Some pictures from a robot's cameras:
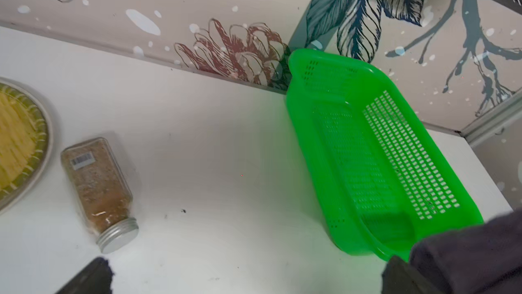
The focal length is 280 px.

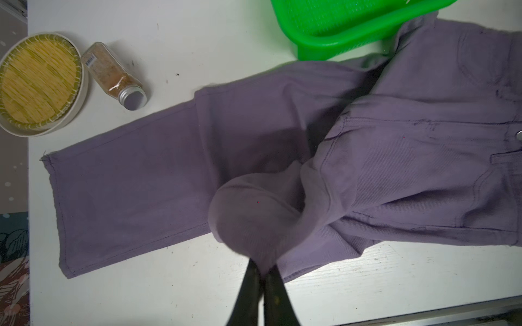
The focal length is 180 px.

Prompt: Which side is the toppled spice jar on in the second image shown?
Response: left

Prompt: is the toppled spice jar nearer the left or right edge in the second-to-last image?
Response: left

